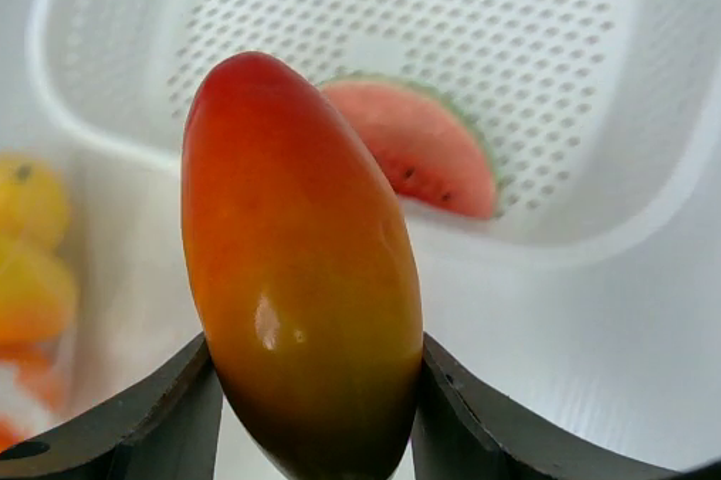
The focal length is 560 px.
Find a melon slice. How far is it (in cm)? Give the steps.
Pixel: (426, 148)
Edge pixels: (375, 77), (478, 217)
Size in pixels = √((478 - 375)² + (217 - 77)²) = 174 px
True size ≈ 9.8 cm
Depth = focal length × true size / size in pixels = 560 × 9.8 / 174 = 31.5 cm
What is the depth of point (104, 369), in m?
0.37
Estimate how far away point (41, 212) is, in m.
0.33
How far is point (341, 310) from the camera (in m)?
0.10
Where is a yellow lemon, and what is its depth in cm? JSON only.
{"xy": [10, 192], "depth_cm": 32.3}
